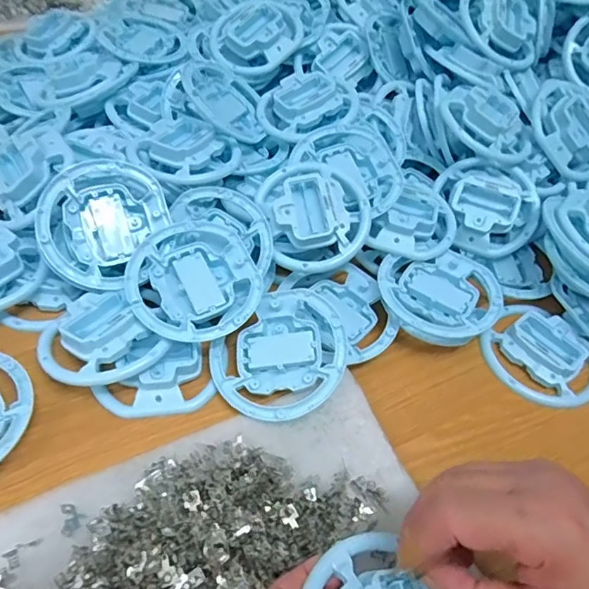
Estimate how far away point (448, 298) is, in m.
0.432
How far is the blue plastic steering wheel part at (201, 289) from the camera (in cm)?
40.9
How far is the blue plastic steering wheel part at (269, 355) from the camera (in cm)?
38.8
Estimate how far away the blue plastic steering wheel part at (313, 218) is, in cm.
44.5
